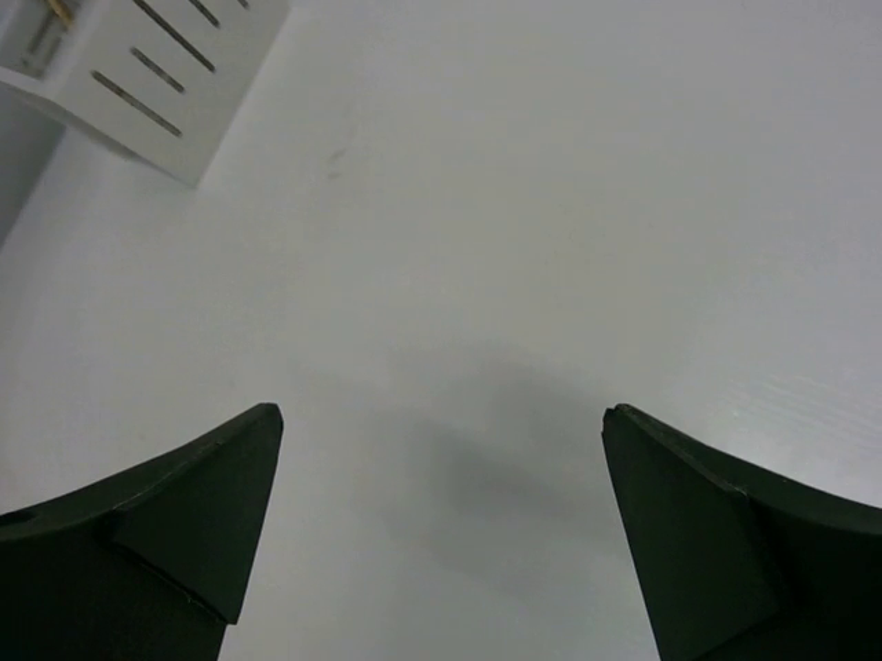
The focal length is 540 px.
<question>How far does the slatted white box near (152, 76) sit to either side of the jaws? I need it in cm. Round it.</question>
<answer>22cm to the left, more or less.</answer>
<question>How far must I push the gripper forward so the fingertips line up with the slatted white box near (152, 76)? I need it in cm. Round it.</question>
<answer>Looks like 34cm.</answer>
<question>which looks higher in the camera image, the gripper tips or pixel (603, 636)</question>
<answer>In the camera image, the gripper tips appear higher than pixel (603, 636).</answer>
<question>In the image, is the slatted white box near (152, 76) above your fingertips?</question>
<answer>Yes.</answer>
